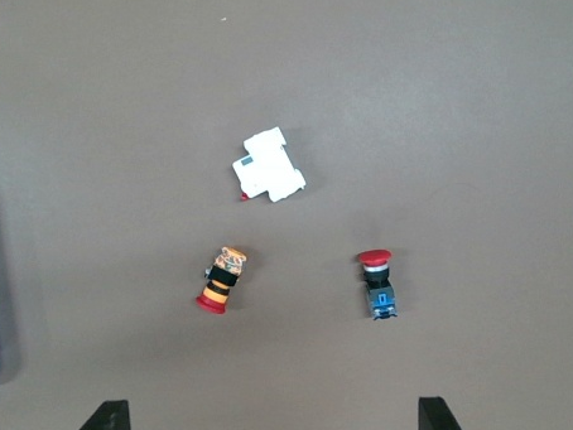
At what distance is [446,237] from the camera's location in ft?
1.946

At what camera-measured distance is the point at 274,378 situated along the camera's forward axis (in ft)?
2.035

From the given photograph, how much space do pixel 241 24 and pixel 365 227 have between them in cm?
28.1

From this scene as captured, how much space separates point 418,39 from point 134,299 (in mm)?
468

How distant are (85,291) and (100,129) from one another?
0.203 m

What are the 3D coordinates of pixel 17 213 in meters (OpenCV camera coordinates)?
(-0.331, -0.001, 0.611)

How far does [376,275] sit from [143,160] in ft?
1.021

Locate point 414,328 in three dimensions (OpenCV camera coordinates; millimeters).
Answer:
(162, 144, 606)

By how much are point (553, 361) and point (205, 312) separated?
449 millimetres

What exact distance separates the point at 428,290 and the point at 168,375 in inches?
13.69

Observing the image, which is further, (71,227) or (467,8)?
(71,227)

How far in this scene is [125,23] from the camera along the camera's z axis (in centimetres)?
58.4

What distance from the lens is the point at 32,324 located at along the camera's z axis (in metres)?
0.625

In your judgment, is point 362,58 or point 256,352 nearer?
point 362,58

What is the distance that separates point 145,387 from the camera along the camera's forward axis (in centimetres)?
62.9

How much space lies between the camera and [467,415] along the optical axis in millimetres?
615

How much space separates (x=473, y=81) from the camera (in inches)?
22.56

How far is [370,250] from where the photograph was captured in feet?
1.964

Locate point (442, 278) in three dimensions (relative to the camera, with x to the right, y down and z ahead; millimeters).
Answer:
(194, 79, 598)

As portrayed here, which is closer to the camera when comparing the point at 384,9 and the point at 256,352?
the point at 384,9

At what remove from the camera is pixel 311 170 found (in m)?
0.592
